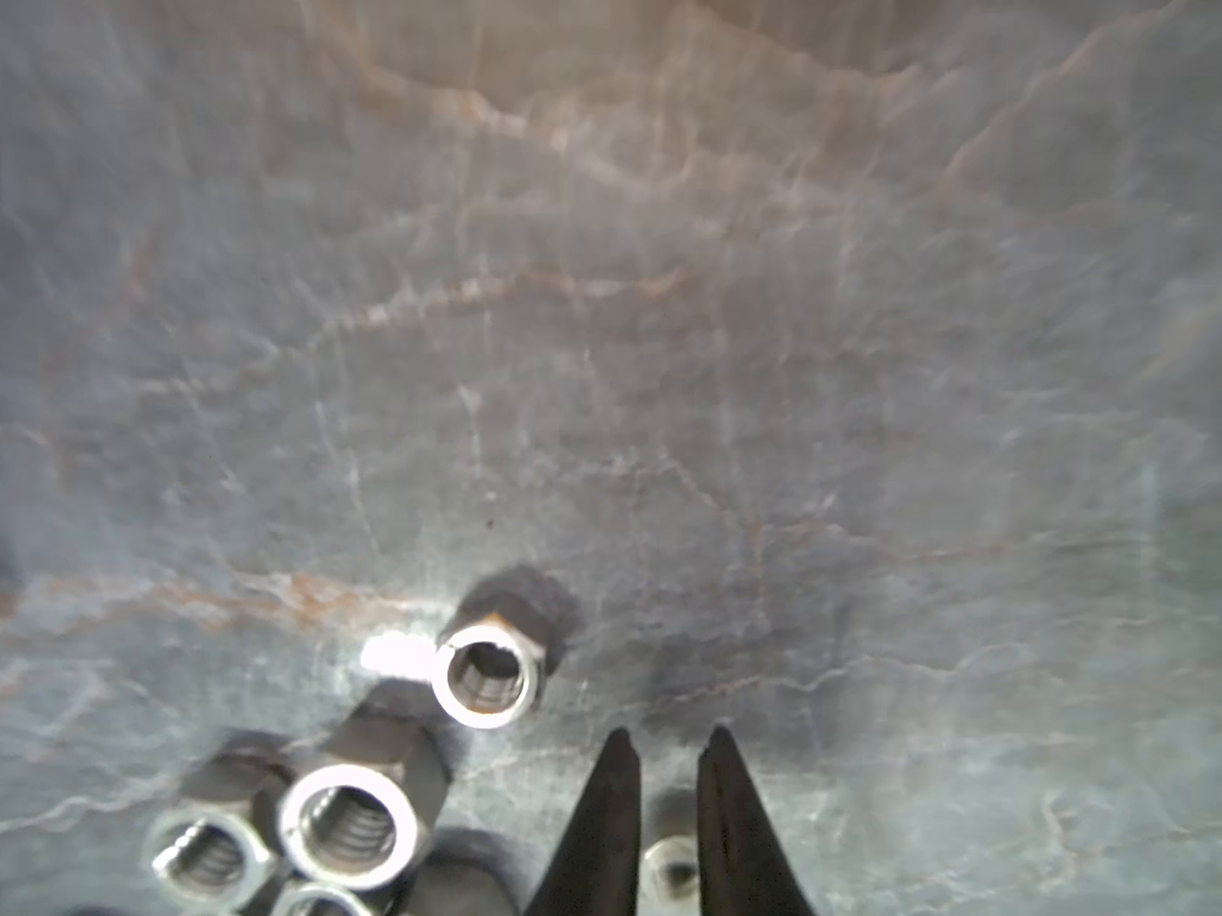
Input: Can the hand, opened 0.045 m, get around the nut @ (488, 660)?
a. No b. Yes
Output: b.
